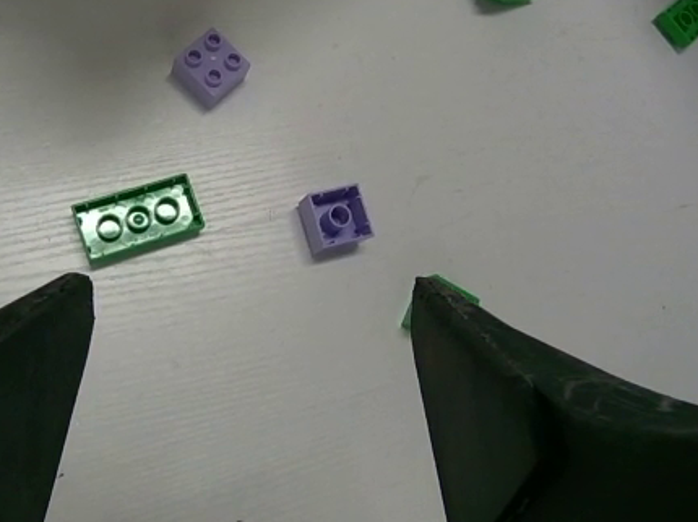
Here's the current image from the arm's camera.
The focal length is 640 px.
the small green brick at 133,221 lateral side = Left
